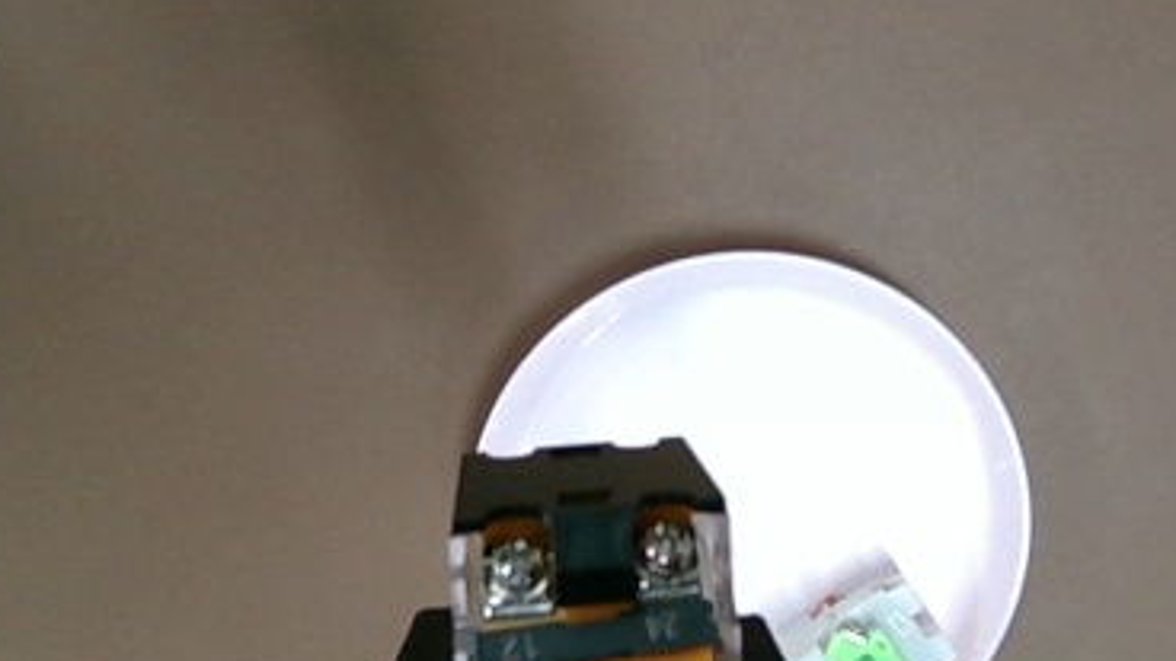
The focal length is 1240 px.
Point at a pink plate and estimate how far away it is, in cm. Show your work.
Position in the image: (752, 416)
Opposite edges: (598, 294), (1007, 625)
Span in pixels = √((1007 - 598)² + (625 - 294)²) = 526 px
Real span ≈ 17.4 cm
Depth = focal length · real span / span in pixels = 1240 · 17.4 / 526 = 41.0 cm
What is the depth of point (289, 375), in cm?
41.2
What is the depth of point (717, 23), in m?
0.40
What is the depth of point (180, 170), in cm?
40.4
